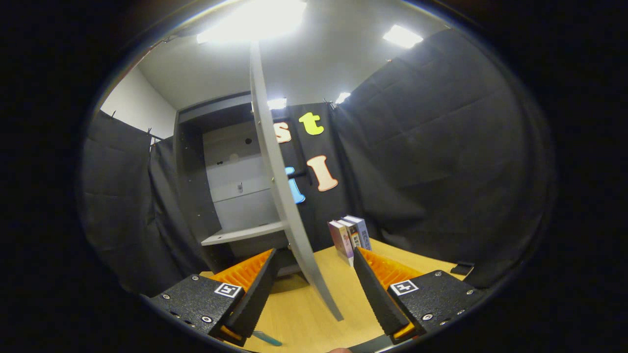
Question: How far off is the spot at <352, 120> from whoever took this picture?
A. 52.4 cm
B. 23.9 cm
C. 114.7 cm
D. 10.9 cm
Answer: C. 114.7 cm

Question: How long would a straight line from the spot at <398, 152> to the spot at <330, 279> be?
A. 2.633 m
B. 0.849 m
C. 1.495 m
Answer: B. 0.849 m

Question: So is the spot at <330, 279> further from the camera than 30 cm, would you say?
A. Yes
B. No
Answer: A. Yes

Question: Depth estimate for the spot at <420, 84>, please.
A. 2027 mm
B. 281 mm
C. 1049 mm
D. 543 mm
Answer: D. 543 mm

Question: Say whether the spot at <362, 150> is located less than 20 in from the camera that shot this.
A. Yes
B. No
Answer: B. No

